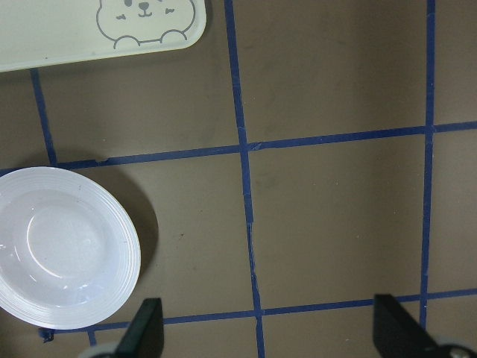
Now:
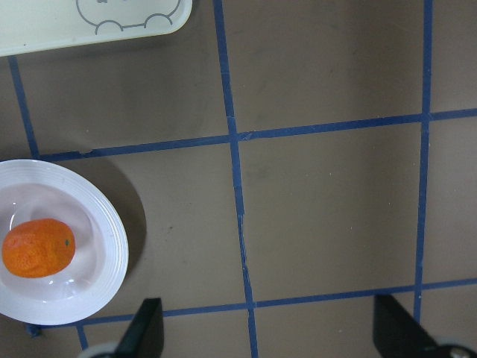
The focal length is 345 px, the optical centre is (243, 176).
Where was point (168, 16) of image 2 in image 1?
[183, 32]
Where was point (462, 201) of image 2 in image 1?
[466, 210]
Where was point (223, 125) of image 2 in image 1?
[233, 136]
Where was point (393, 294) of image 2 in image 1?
[400, 303]
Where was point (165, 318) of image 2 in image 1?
[175, 323]
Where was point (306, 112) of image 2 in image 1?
[314, 123]
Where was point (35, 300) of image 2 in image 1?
[48, 304]
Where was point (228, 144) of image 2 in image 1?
[238, 154]
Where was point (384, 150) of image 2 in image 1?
[389, 160]
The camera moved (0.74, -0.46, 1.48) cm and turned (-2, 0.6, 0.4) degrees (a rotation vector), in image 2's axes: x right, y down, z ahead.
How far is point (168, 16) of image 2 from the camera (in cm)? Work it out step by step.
Same point in image 1: (183, 32)
Lens distortion: small
Without the rotation = (183, 32) rotated by (2, -0.6, -0.4) degrees = (177, 18)
Shift in x = 177 - 168 = 9 px, too small to triangulate
Estimated depth ~ 38.9 cm
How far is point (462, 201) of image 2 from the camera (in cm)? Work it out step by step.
Same point in image 1: (466, 210)
Lens distortion: small
Without the rotation = (466, 210) rotated by (2, -0.6, -0.4) degrees = (461, 196)
Shift in y = 196 - 201 = -5 px, too small to triangulate
Estimated depth ~ 45.8 cm
